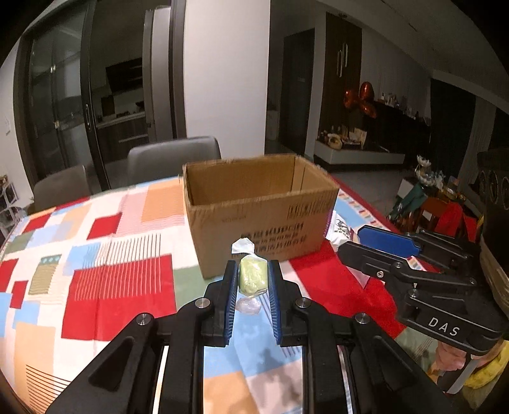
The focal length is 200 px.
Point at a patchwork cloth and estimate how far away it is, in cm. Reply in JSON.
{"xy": [147, 270], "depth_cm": 32.6}
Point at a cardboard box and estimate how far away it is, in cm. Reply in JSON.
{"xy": [278, 202], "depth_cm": 26.2}
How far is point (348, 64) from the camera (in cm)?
179.8
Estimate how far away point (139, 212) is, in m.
0.47
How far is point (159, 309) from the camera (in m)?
0.27
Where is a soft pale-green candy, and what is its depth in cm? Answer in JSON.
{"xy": [253, 281], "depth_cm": 11.3}
